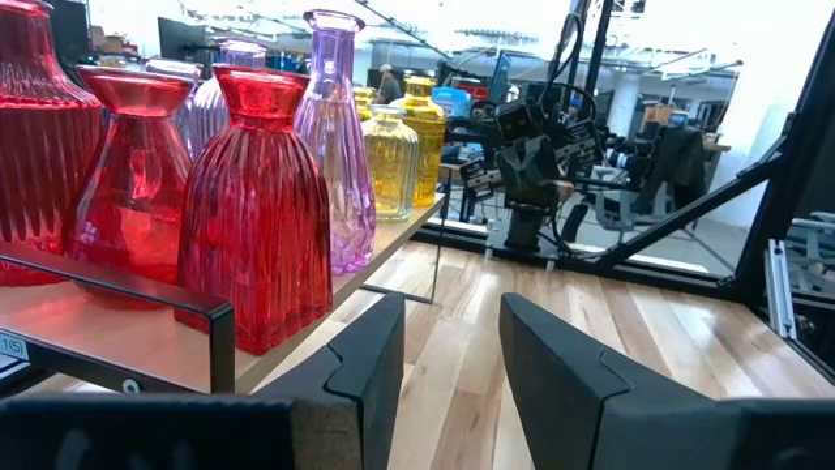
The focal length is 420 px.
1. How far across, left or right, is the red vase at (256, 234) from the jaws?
left: 8 cm
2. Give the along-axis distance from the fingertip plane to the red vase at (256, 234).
6 cm
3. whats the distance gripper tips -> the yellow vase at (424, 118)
32 cm
